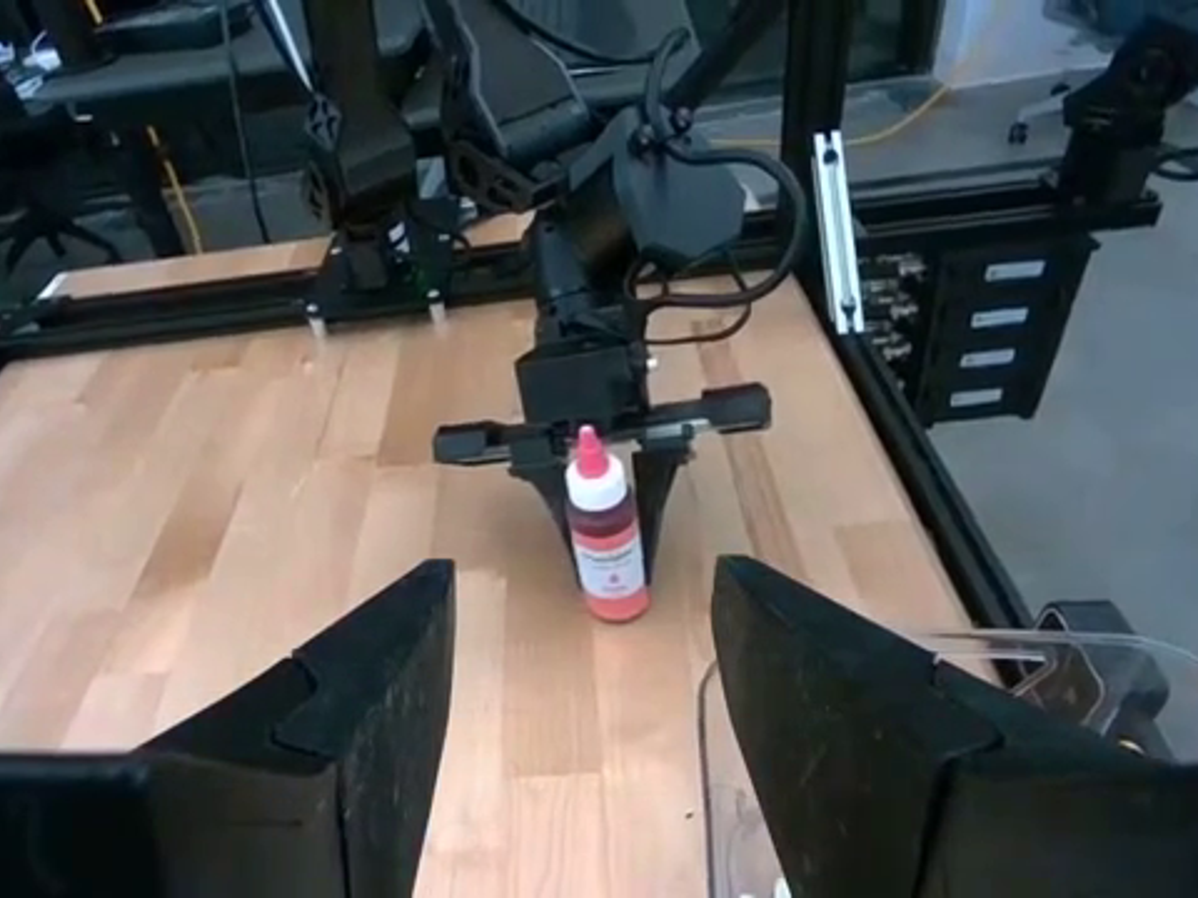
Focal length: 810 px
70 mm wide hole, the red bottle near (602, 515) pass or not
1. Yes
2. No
1
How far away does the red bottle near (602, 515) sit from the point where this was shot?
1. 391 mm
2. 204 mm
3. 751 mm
1
